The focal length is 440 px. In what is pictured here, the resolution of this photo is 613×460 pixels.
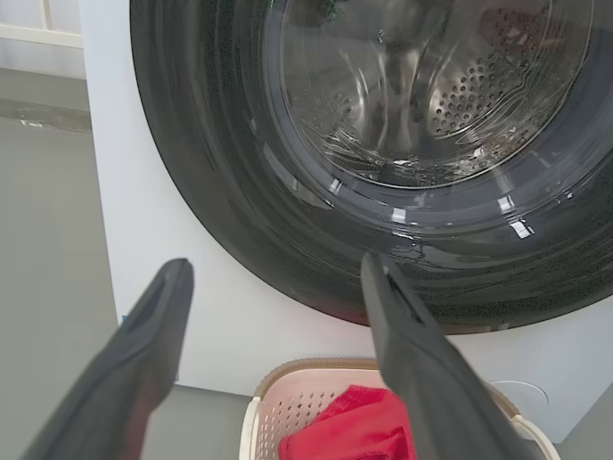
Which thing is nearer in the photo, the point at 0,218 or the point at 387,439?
the point at 387,439

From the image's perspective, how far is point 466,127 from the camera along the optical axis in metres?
0.38

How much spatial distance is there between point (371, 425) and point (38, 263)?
1.950ft

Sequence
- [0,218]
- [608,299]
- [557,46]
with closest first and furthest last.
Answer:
[557,46], [608,299], [0,218]

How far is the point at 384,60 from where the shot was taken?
34.5cm

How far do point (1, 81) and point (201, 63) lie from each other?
3.381 ft

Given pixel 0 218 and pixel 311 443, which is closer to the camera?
pixel 311 443

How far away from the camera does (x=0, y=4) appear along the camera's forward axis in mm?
923

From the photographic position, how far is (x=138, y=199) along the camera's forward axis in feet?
1.31

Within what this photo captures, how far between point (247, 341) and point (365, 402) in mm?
142

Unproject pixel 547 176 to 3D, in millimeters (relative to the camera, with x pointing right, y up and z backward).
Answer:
(207, 46, -377)

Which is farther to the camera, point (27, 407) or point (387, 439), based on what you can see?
point (27, 407)

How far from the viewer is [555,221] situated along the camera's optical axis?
0.37m

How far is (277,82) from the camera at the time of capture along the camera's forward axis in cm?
34.9

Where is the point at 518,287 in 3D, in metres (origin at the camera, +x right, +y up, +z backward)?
(0.178, -0.048, -0.377)

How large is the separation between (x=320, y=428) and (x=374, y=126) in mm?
292

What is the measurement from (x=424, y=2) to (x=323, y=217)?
0.627 feet

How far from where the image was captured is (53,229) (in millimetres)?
765

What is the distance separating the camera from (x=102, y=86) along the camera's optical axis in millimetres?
342

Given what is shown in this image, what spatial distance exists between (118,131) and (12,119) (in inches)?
36.53

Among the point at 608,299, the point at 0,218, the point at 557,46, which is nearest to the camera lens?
the point at 557,46

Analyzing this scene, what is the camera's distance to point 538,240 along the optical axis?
14.54 inches

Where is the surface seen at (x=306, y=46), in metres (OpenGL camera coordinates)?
(0.000, 0.146, -0.336)
